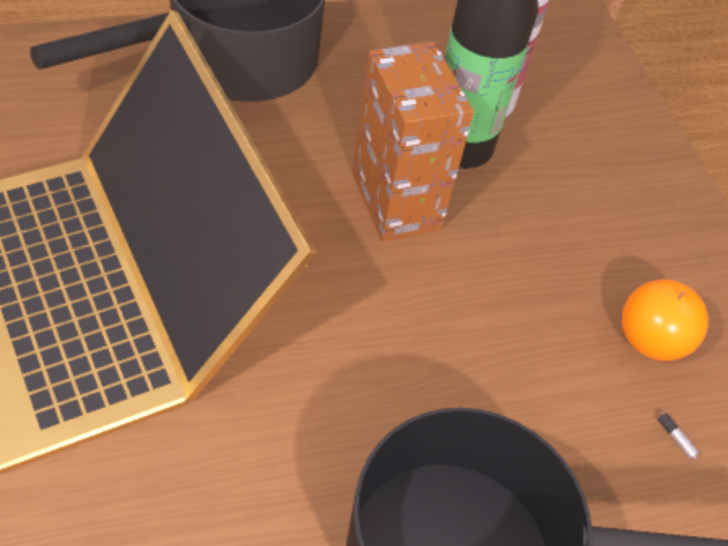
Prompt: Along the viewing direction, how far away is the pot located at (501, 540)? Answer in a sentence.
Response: The pot located at (501, 540) has a depth from the camera of 0.716 m.

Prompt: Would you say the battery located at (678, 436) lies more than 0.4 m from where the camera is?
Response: Yes.

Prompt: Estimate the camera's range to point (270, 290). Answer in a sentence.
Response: Relative to the camera, point (270, 290) sits at a depth of 0.694 m.

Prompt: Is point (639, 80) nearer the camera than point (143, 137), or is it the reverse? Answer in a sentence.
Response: Of the two, point (639, 80) and point (143, 137), the one nearest the camera is point (143, 137).

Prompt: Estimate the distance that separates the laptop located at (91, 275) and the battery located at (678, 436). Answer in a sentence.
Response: A string stretched from the laptop located at (91, 275) to the battery located at (678, 436) would measure 0.544 m.

